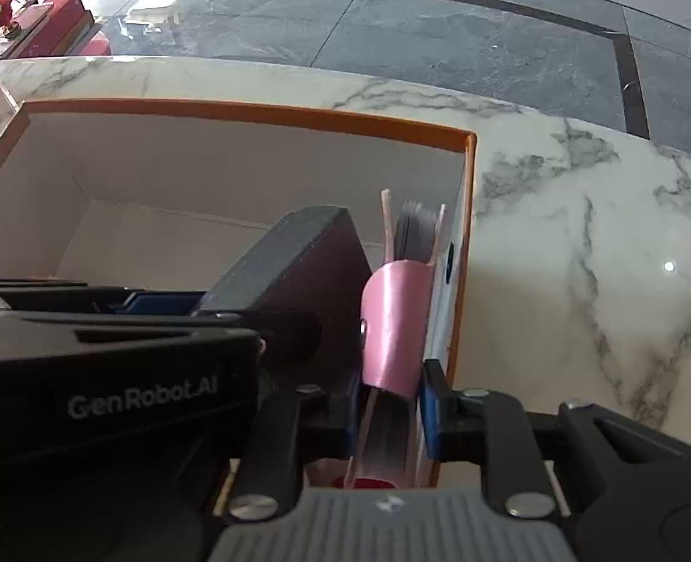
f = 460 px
Q: Depth to the spot at pixel (253, 195), please. In inches, please.
A: 11.6
Q: Give the depth of the spot at pixel (142, 255) relative to the camera. In inches, please.
A: 12.8
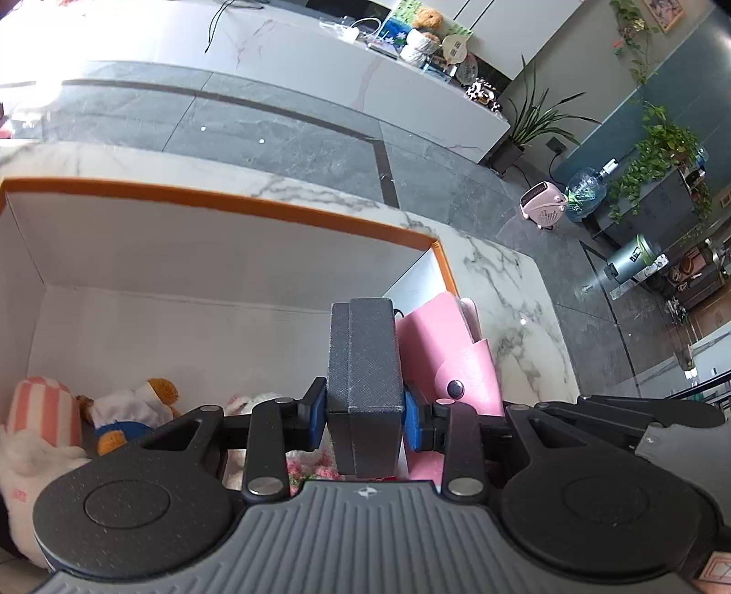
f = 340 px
Q: Depth to the spot at pixel (325, 181), please. In inches, please.
A: 41.3
Q: Give the depth of the spot at pixel (500, 423) relative to the camera. In inches, please.
A: 3.6
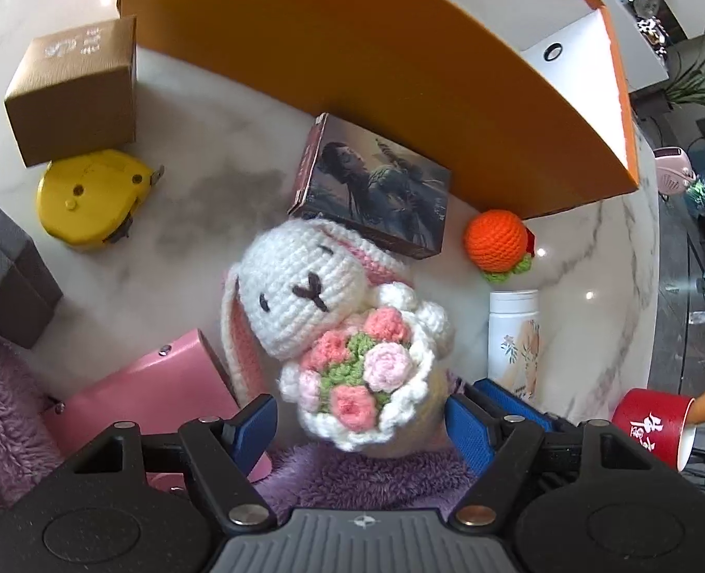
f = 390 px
Q: Depth to the spot at pixel (390, 330), please. In inches, please.
A: 5.3
Q: Give the depth of the spot at pixel (216, 365) relative to the camera. In inches, please.
A: 6.2
